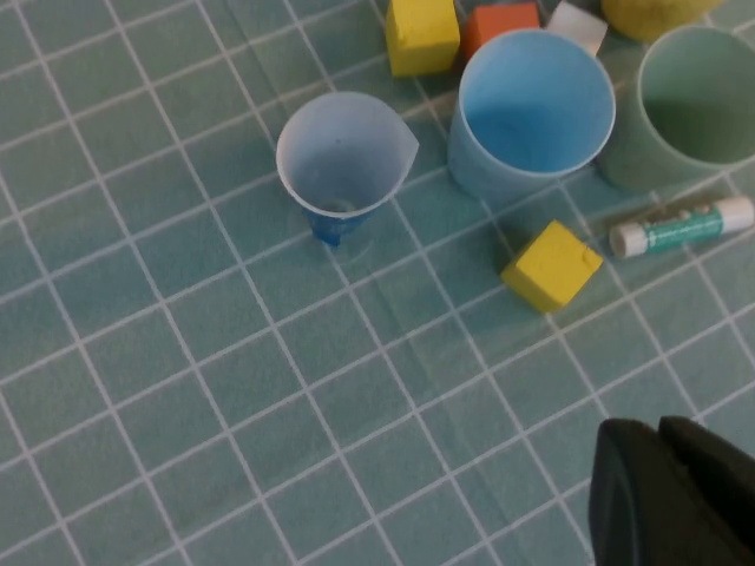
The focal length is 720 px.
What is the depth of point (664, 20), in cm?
42.6
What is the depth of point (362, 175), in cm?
34.8
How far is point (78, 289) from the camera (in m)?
0.394
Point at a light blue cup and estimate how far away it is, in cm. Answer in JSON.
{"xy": [537, 112], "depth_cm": 40.0}
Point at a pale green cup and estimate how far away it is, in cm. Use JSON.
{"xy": [696, 106], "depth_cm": 41.0}
